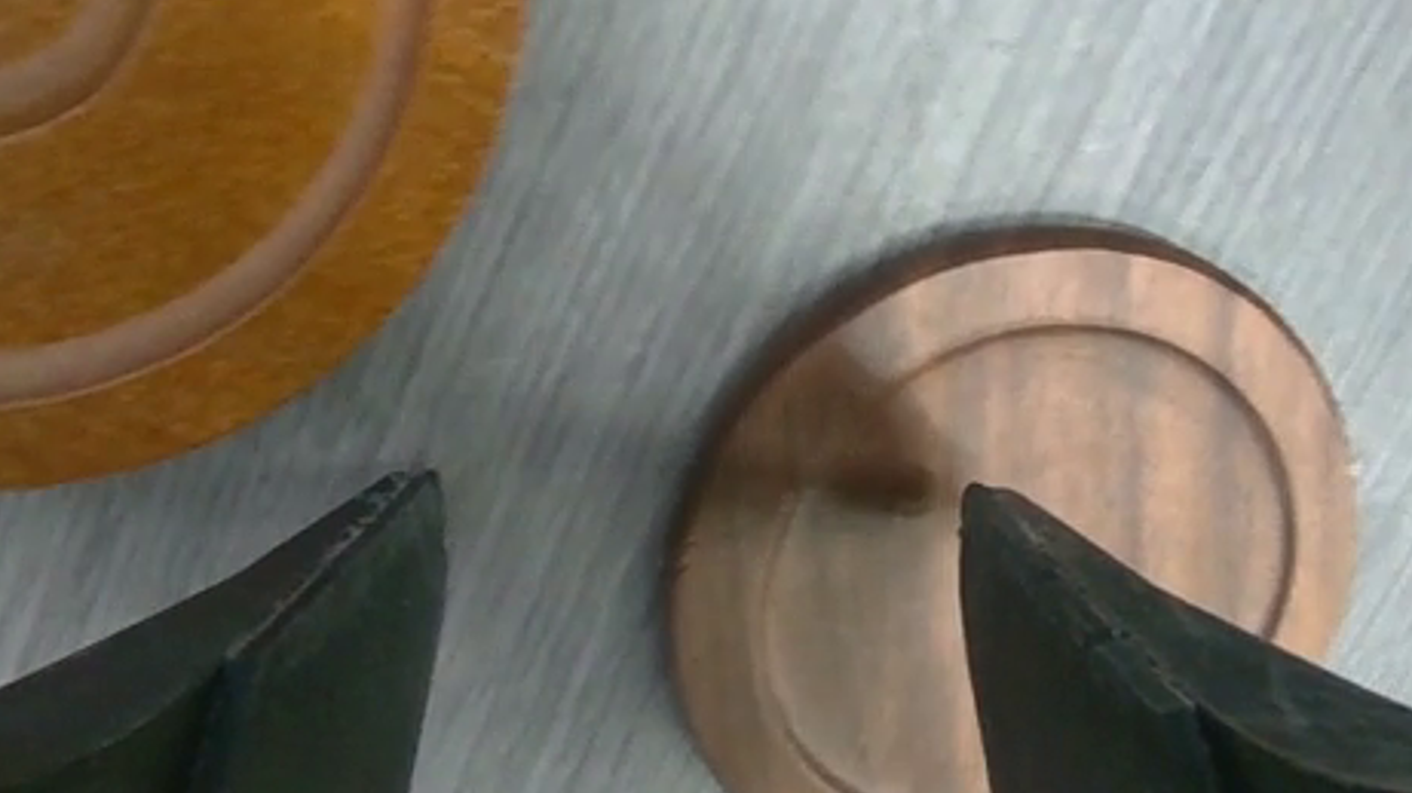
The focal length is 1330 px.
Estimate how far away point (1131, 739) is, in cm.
8.8
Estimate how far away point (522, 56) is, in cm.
13.8
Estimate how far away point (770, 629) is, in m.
0.155
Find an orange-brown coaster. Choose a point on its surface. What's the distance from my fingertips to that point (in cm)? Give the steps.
Where the fingertips would meet: pixel (697, 504), depth ≈ 14.9 cm
Orange-brown coaster: pixel (1049, 365), depth ≈ 15.7 cm
Forward = object depth − fingertip depth = 15.7 − 14.9 = 0.8 cm
Right of the fingertips ≈ 4.2 cm
Down from the fingertips ≈ -1.5 cm
Total distance = √(forward² + right² + down²) = √(0.8² + 4.2² + (-1.5)²) = 4.5 cm
